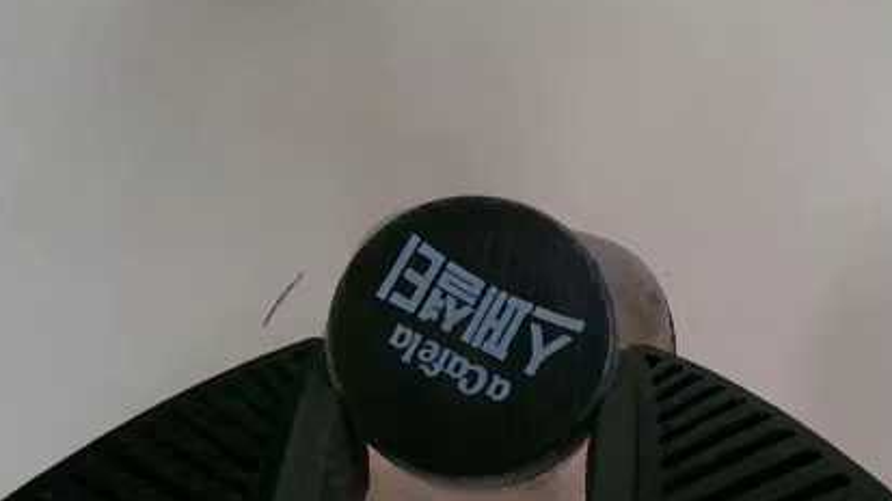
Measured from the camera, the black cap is 4 inches away.
